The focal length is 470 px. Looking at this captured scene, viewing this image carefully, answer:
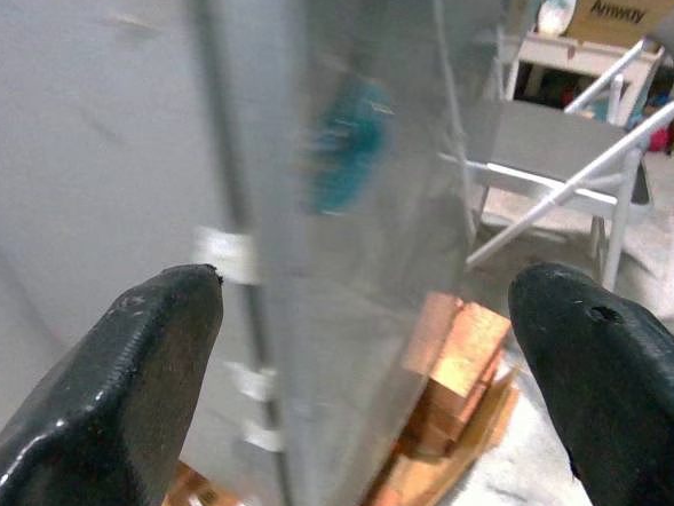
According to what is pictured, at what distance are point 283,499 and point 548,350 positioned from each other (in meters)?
0.489

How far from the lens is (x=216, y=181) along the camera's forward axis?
0.795 feet

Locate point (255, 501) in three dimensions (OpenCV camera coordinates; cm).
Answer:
(-9.9, 30.6, 56.1)

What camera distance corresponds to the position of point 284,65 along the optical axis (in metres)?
0.201

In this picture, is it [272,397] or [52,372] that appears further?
[272,397]

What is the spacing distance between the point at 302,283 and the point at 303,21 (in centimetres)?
14.2

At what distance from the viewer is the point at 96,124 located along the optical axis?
0.915ft

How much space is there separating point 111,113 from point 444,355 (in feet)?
2.243

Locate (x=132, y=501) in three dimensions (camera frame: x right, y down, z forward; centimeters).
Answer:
(-2.8, 3.4, 6.3)

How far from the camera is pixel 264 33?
0.190 metres

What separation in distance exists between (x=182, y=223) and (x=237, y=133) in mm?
90

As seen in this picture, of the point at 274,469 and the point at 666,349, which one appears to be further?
the point at 274,469

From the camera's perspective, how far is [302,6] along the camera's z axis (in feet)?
0.639

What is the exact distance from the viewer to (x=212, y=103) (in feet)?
0.698

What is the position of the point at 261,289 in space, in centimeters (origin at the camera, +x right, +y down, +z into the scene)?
(-4.5, 2.2, 27.7)

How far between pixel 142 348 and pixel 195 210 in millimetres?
212

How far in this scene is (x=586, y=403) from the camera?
7.3 cm

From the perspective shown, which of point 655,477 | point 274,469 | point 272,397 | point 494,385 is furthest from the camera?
point 494,385

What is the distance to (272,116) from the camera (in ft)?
0.687

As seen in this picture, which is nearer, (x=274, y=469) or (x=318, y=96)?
(x=318, y=96)

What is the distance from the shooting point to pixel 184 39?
200 millimetres

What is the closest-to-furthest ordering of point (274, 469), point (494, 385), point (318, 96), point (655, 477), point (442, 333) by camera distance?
1. point (655, 477)
2. point (318, 96)
3. point (274, 469)
4. point (442, 333)
5. point (494, 385)

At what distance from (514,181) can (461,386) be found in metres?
0.397
